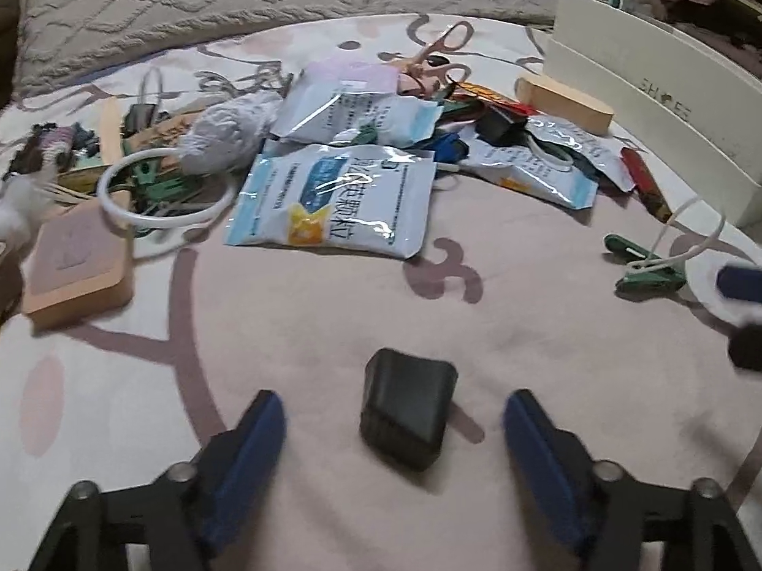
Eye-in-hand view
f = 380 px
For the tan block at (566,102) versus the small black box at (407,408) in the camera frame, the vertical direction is up.
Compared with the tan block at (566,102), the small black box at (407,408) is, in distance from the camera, closer.
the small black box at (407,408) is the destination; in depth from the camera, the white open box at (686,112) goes closer
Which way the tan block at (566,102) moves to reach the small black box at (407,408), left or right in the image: left.
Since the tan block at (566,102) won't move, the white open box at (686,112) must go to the left in the image to meet it.
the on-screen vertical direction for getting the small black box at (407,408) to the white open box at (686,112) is up
